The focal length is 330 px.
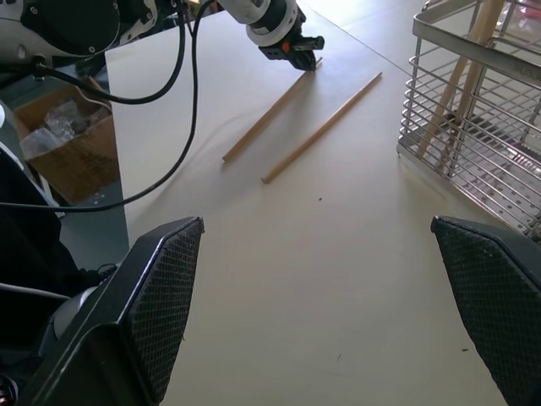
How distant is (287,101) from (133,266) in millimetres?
396

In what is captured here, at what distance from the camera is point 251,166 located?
1.217ft

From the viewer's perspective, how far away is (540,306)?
0.198 ft

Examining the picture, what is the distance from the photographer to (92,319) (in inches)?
2.26

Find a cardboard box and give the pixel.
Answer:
[59, 139]

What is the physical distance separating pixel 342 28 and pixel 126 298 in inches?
22.78

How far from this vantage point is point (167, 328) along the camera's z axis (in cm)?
7.1

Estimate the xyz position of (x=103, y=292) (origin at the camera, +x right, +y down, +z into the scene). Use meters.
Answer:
(-0.031, 0.017, 0.063)

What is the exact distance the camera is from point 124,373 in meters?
0.060

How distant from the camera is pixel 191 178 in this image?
0.378 m

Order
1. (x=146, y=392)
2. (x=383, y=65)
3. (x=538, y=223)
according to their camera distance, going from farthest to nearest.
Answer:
1. (x=383, y=65)
2. (x=538, y=223)
3. (x=146, y=392)

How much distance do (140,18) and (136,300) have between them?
0.967 ft

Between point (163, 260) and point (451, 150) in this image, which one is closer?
point (163, 260)

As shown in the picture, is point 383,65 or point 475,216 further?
point 383,65

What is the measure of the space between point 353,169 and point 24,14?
0.294 meters

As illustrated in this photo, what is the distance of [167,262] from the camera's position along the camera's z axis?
74 mm

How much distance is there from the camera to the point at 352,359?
22.2 cm

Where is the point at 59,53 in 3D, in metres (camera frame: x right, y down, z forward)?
(-0.159, -0.115, 0.253)
